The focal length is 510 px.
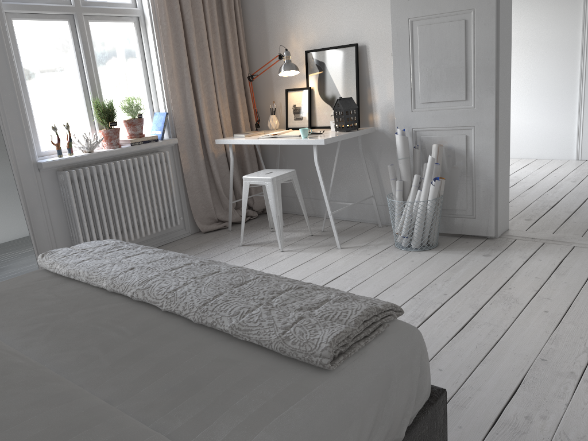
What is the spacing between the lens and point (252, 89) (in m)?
4.35

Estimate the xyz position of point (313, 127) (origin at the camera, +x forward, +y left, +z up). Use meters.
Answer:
(4.14, -0.16, 0.74)

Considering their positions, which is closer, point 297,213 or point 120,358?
point 120,358

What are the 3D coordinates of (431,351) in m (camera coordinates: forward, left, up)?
(2.18, -0.59, -0.57)

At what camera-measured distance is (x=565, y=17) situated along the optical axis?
5.50 metres

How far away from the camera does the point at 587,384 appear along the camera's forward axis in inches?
73.0

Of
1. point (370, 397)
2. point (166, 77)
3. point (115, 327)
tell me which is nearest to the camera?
point (370, 397)

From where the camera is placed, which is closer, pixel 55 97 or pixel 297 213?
pixel 55 97

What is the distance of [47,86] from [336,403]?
3.22 metres

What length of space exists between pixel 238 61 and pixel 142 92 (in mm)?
888

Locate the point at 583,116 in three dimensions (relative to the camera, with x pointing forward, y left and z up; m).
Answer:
(5.63, -3.20, 1.13)

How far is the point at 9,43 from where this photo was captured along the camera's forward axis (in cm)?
311

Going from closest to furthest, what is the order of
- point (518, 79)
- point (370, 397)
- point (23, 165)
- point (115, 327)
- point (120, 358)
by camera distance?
point (370, 397) < point (120, 358) < point (115, 327) < point (23, 165) < point (518, 79)

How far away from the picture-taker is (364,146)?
399 cm

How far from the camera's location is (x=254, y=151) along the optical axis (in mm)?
4580

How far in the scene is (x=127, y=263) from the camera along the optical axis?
5.87ft

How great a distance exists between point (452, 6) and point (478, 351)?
217cm

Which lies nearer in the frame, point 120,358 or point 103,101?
point 120,358

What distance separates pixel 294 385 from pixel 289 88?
3.54 metres

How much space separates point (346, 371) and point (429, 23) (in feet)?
9.16

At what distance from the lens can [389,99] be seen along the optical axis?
3745mm

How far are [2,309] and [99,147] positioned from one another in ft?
7.49

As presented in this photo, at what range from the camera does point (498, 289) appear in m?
2.71
